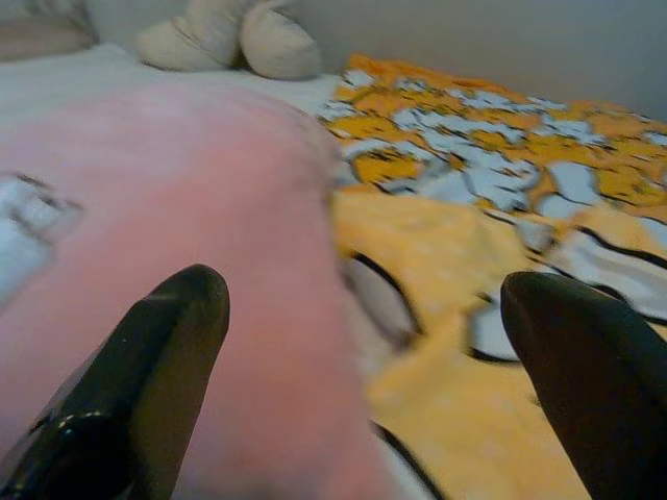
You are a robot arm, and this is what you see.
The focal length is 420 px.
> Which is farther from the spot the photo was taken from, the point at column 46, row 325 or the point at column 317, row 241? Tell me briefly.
The point at column 317, row 241 sits farther back.
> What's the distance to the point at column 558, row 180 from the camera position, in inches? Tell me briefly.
I'd say 22.8 inches.
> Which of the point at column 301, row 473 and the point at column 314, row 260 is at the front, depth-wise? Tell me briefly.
That would be the point at column 301, row 473.
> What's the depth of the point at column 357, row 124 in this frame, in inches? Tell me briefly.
I'd say 29.8 inches.
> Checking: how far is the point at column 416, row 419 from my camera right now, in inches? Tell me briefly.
Its depth is about 8.8 inches.
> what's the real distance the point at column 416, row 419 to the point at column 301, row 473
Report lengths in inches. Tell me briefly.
Close to 3.2 inches.
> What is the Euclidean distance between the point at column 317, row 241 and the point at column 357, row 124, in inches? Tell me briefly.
roughly 22.1 inches
